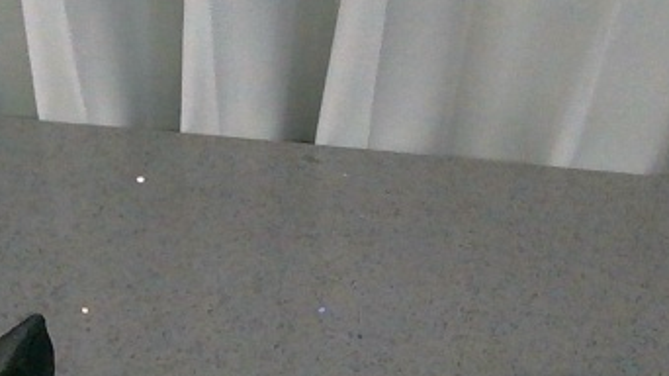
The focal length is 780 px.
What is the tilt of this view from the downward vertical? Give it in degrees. 57°
